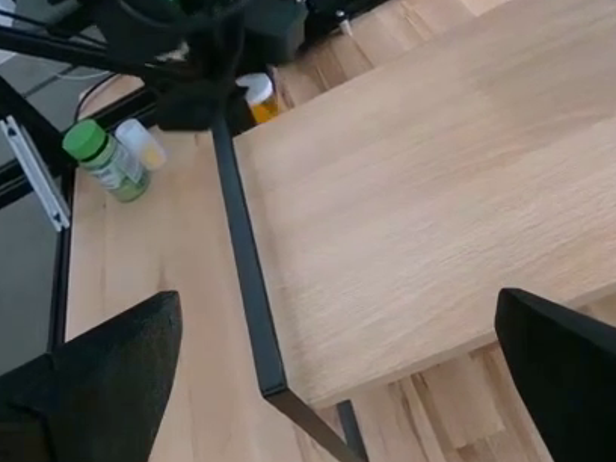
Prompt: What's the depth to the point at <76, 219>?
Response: 608 millimeters.

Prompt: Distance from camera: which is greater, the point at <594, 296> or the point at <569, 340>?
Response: The point at <594, 296>.

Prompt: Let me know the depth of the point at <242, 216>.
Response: 252 millimeters.

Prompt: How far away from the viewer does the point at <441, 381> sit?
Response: 345 millimeters.

